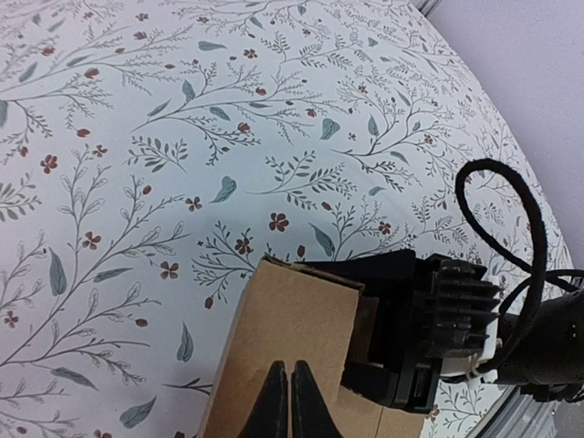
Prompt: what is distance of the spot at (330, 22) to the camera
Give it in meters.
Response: 0.403

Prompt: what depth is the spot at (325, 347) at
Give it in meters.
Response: 0.125

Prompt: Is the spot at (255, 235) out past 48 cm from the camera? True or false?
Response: false

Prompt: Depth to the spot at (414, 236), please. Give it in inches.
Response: 11.6

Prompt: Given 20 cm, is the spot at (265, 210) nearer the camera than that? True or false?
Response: false

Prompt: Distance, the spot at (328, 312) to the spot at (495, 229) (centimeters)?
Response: 34.1

